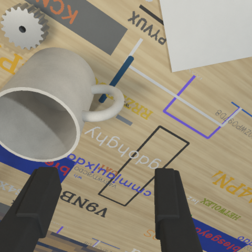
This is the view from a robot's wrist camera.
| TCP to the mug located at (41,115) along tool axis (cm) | 18.3 |
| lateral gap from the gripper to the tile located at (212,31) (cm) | right 8.4 |
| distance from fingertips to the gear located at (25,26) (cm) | 21.2 |
